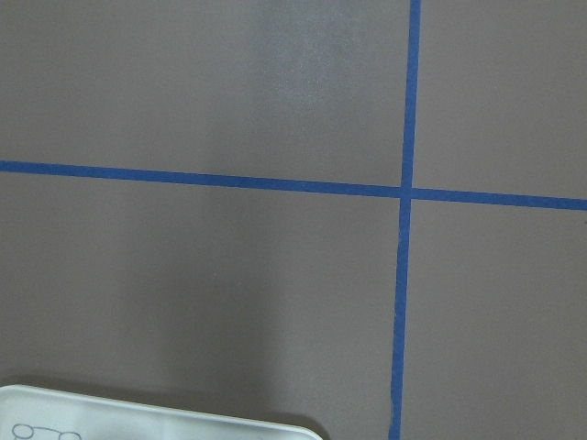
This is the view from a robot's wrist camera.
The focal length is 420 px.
Give me the range from the camera to the spot at pixel column 23, row 400.
A) 15.0cm B) 9.6cm C) 36.5cm D) 23.4cm
C

Estimate how far the spot at pixel column 49, row 92 lies from the spot at pixel column 348, row 293 in the physical scene.
A) 15.4cm B) 7.2cm C) 33.0cm D) 3.4cm
C

Distance from camera to the spot at pixel column 303, row 95: does it exceed 16cm?
A) Yes B) No
A

If I drew a straight line from the spot at pixel column 280, row 76 to the spot at pixel column 23, row 400, how long would it be?
A) 21.5cm B) 36.4cm C) 61.7cm D) 12.7cm
B

The spot at pixel column 303, row 95 from the spot at pixel column 114, row 403, distance?
A) 15.8cm B) 31.5cm
B

